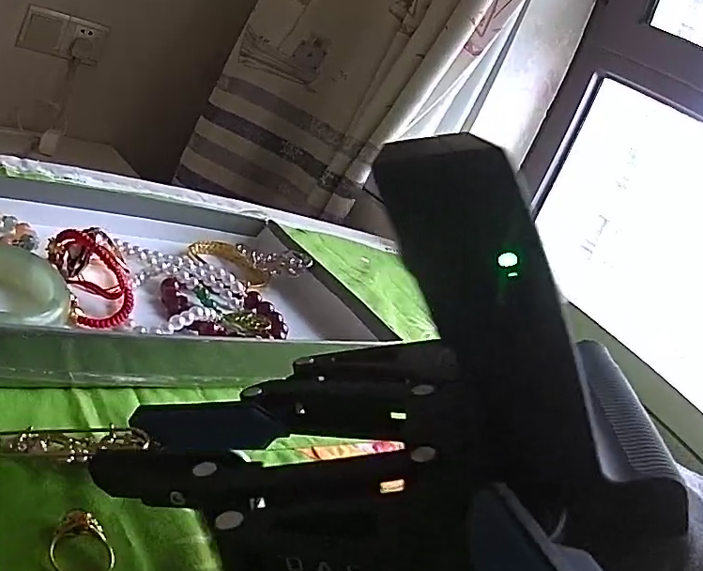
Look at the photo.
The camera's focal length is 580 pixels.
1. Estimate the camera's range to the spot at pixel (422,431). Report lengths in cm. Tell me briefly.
Close to 16.2 cm.
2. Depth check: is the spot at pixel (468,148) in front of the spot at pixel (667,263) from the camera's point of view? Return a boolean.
True
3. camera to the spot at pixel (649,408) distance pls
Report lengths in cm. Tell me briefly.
Looks like 56.2 cm.
